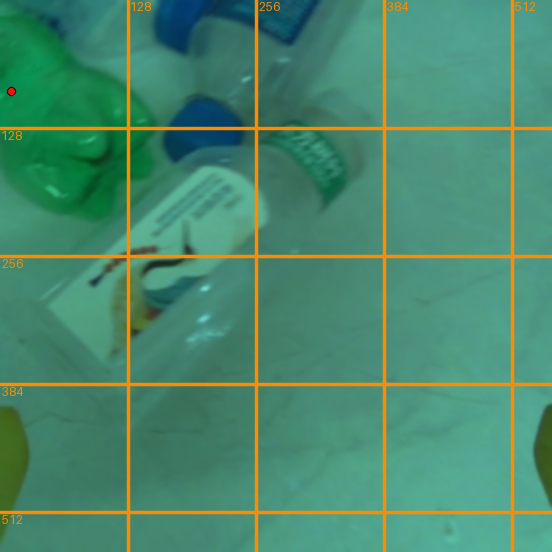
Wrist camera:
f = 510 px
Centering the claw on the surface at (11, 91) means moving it 0.100 m to the left and 0.040 m up.
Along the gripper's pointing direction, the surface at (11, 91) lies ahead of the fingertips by 0.128 m.
